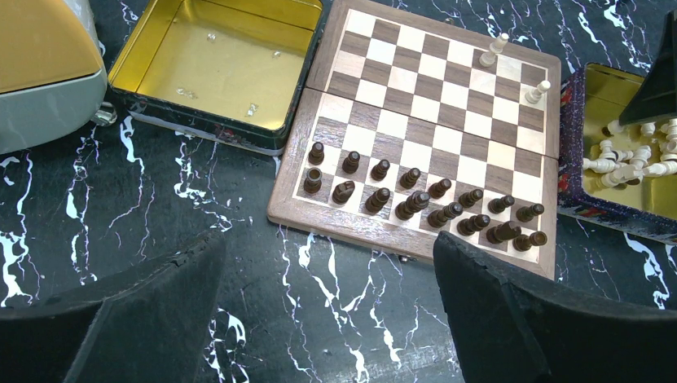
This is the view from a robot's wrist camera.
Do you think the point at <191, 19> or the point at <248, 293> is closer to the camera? point at <248, 293>
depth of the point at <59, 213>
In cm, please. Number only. 32.4
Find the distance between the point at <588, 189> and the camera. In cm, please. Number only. 40.8
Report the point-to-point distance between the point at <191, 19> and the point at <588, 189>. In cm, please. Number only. 50.2
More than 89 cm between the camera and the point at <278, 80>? no
